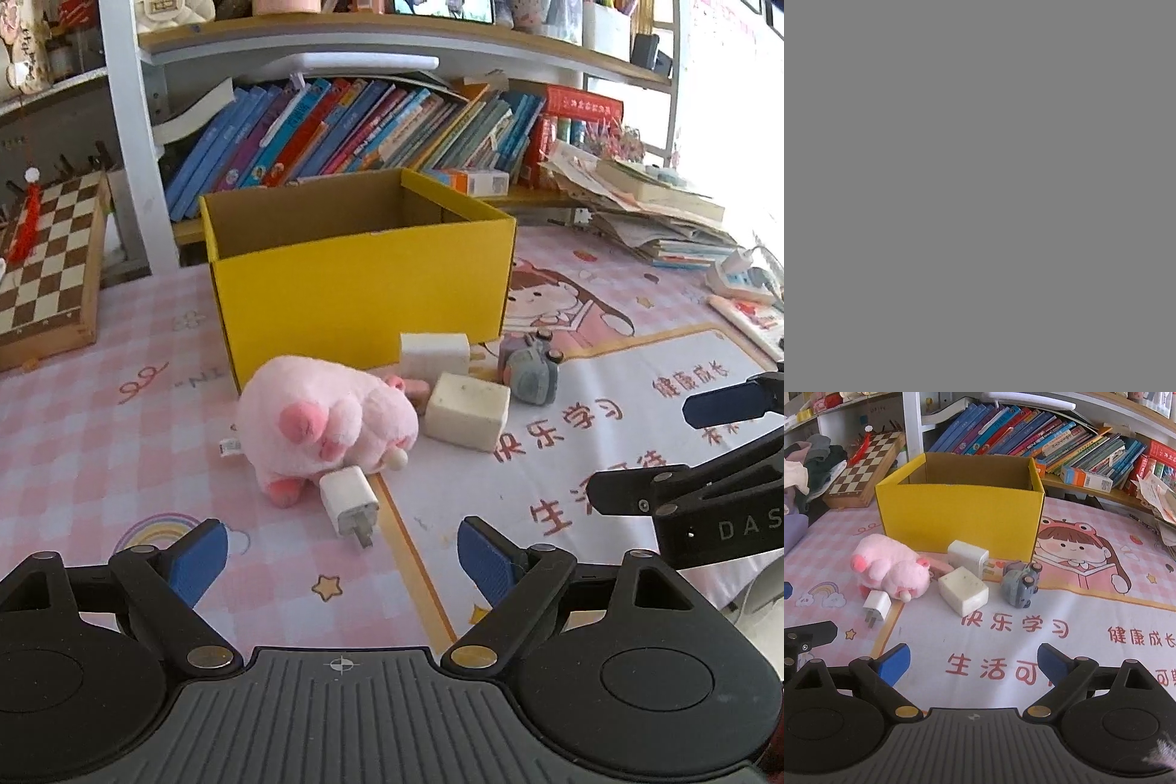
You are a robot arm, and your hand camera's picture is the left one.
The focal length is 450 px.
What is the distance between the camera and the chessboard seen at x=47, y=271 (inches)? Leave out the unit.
16.3
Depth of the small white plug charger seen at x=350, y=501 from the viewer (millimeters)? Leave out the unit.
243
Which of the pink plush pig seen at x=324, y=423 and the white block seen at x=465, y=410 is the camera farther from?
white block
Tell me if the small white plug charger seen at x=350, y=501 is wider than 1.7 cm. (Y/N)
Y
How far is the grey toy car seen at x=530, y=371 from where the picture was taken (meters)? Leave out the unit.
0.308
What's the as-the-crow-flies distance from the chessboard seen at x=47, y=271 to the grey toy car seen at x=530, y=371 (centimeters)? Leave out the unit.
50.4
